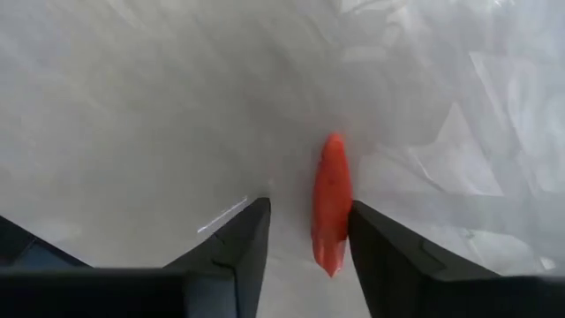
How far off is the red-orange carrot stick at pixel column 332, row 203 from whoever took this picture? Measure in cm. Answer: 9.6 cm.
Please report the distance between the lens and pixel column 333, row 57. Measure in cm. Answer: 7.9 cm.
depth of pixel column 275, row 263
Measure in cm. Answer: 12.1 cm.
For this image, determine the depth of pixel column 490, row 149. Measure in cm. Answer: 9.5 cm.
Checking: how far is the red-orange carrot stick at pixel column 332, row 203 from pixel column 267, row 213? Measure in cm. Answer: 2.2 cm.
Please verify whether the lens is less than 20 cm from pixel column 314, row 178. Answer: Yes.
